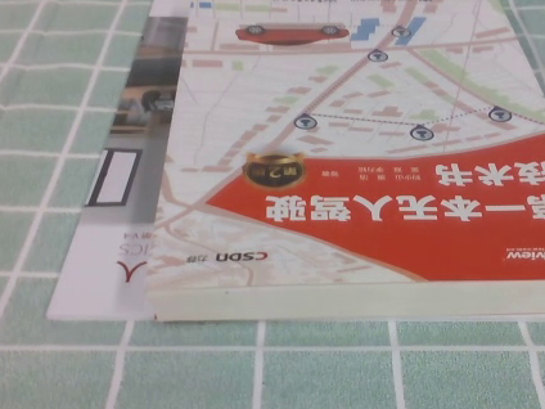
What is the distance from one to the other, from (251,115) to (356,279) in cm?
12.9

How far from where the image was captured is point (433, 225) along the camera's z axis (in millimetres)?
307

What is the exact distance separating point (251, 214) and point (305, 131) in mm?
65

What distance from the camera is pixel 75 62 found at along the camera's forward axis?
474 millimetres

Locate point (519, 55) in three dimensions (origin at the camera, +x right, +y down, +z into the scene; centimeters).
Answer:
(13.0, -7.8, 41.1)

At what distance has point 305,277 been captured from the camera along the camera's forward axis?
0.955 feet

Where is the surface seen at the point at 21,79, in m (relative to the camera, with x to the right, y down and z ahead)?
(-0.142, -0.070, 0.464)

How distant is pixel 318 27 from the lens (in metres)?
0.452

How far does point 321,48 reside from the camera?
43.3 cm

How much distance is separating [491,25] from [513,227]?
178 millimetres

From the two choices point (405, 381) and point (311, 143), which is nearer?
point (405, 381)

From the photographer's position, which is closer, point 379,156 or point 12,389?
point 12,389

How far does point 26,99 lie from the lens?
0.446m

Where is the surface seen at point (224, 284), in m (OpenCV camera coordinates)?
(-0.018, 0.030, 0.292)

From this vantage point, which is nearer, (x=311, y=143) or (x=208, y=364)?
(x=208, y=364)

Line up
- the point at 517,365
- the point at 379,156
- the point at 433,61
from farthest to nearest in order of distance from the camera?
the point at 433,61
the point at 379,156
the point at 517,365

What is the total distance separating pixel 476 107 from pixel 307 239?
12.3cm

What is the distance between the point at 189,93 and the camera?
41.0 cm

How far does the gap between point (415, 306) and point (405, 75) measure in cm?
15.5

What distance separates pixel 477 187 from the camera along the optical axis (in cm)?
32.5

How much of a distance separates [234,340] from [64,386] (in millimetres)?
63

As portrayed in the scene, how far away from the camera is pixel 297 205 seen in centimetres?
32.6

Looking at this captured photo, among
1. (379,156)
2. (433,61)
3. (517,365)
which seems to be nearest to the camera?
(517,365)
